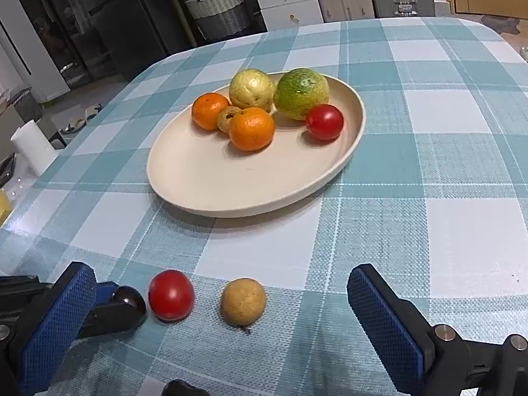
(1) The red fruit at [172, 298] stays put; if you carried the paper roll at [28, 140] there, would you move it right or left across the image?
Solution: Right.
(2) In comparison to the yellow-green fruit at [245, 295], how is the paper roll placed relative to the camera: closer or farther?
Solution: Farther.
(3) In comparison to the yellow-green fruit at [245, 295], how is the green fruit at [303, 90] placed relative to the camera: closer or farther?
Solution: Farther.
(4) Which way across the photo must the yellow-green fruit at [245, 295] be dragged so that it reaches the paper roll? Answer right or left.
Solution: Left.
(5) In image coordinates, is the green fruit at [303, 90] located right or left of the paper roll?
Solution: Right.
(6) to bring the red fruit at [172, 298] to the paper roll, closer to camera or farther from camera?
Solution: Farther.
(7) Robot gripper fingers open to 0.012 m: is the yellow-green fruit at [245, 295] too wide to fit between them?
Solution: Yes.
(8) To reach the paper roll, which vertical direction in the picture must the yellow-green fruit at [245, 295] travel?
Solution: Up.
